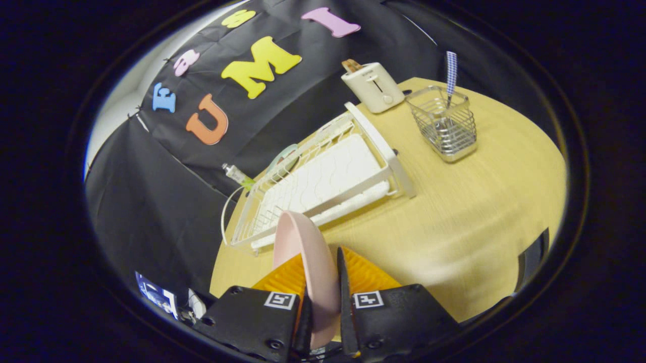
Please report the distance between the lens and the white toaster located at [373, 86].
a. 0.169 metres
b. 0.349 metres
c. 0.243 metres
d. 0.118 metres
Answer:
b.
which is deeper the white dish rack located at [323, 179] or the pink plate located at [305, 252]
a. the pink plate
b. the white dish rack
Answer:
b.
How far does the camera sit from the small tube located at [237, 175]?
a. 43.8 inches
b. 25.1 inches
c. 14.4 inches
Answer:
b.
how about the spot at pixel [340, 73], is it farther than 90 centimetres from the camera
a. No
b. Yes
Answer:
a.
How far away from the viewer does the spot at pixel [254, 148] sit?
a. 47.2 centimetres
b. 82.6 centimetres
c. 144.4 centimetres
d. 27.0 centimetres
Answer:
b.
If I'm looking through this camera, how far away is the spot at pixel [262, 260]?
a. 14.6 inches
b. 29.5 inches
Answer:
a.
